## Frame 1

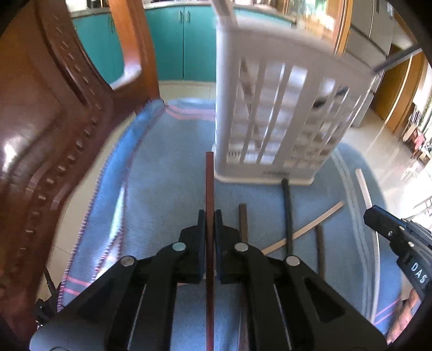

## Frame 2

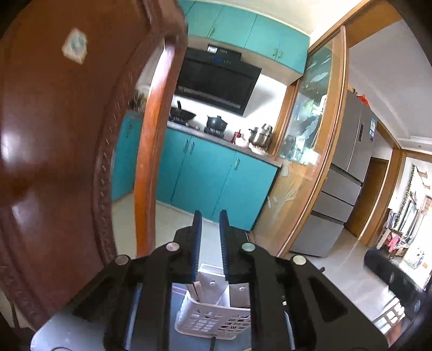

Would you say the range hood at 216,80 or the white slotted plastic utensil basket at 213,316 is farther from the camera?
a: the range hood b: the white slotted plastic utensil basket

a

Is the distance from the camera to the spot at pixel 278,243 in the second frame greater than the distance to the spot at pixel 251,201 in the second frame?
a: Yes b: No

b

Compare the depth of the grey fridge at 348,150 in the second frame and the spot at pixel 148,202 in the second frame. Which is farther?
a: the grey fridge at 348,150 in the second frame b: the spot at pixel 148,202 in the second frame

a

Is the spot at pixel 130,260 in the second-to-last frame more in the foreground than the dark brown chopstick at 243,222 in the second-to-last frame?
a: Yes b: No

a

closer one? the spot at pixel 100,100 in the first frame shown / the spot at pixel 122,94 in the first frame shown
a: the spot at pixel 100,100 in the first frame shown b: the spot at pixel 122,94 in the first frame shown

a

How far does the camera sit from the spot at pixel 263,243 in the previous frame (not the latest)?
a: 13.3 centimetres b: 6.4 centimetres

a

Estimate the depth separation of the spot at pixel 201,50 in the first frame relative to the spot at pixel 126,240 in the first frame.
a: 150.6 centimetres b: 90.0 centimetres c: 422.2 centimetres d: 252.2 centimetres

b

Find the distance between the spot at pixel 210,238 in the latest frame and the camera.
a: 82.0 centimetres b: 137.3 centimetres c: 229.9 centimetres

b

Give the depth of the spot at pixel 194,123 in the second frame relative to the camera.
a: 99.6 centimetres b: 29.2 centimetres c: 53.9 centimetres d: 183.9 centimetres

d

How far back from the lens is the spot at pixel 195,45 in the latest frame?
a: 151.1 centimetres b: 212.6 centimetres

a

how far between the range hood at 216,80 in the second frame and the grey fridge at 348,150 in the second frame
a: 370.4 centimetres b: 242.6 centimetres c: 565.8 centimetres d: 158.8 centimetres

d

